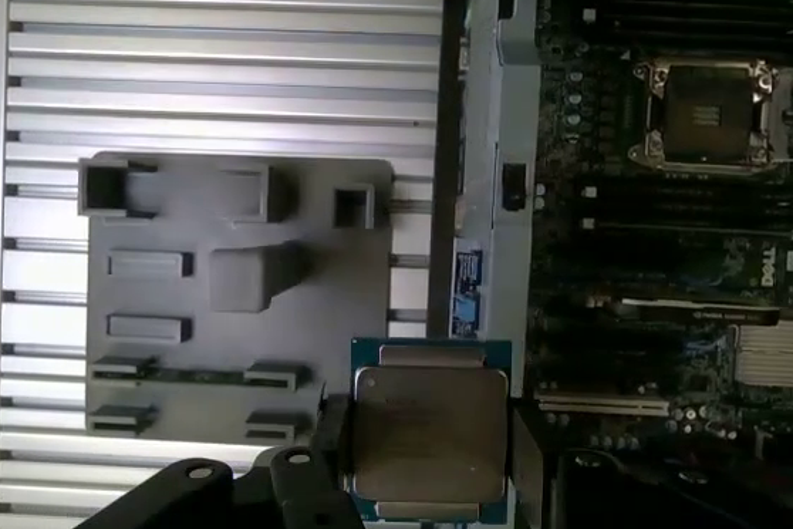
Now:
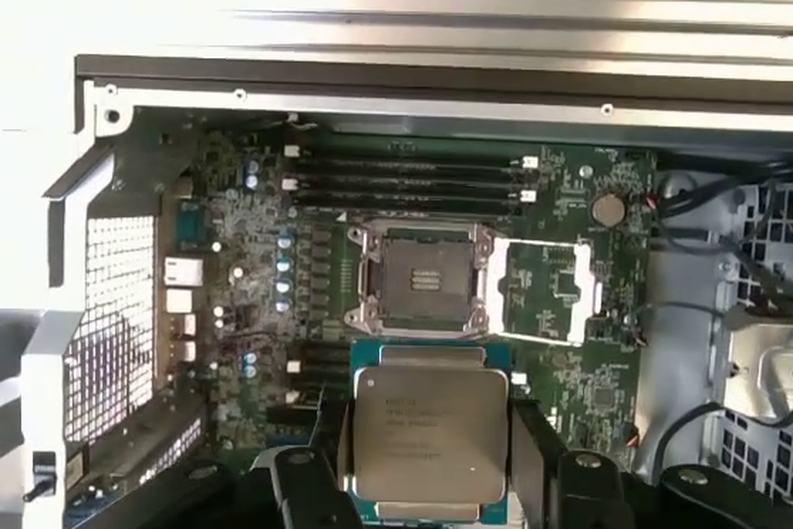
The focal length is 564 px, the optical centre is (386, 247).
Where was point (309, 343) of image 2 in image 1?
[593, 177]
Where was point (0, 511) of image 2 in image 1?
[256, 363]
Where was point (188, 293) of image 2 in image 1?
hidden
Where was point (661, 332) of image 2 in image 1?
out of view
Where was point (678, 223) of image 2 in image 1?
out of view
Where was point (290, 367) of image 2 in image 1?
[587, 192]
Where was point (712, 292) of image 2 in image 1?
out of view
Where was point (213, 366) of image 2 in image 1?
hidden
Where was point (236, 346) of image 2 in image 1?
hidden
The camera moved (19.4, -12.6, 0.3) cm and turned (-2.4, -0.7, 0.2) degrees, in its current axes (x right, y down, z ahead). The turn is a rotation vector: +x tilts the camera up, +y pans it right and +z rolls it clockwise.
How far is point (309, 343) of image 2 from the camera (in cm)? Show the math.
In image 1: (593, 177)
Lens distortion: small
Corrected for the turn = (593, 177) rotated by (2.4, 0.7, -0.2) degrees = (602, 152)
Disparity in x = 602 - 309 = 293 px
Pixels from centre = 602 - 386 = 216 px
Depth = (focal length * move right - pixels from centre * move ahead) / disparity = (564 * 19.4 - 216 * 0.3) / 293 = (10941.6 - 64.8) / 293 = 10876.8 / 293 = 37.1 cm
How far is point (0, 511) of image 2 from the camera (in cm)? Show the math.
In image 1: (256, 363)
Lens distortion: small
Corrected for the turn = (256, 363) rotated by (2.4, 0.7, -0.2) degrees = (265, 339)
Disparity in x = 265 - 0 = 265 px
Pixels from centre = 265 - 386 = -121 px
Depth = (focal length * move right - pixels from centre * move ahead) / disparity = (564 * 19.4 - (-121) * 0.3) / 265 = (10941.6 - (-36.3)) / 265 = 10977.9 / 265 = 41.4 cm
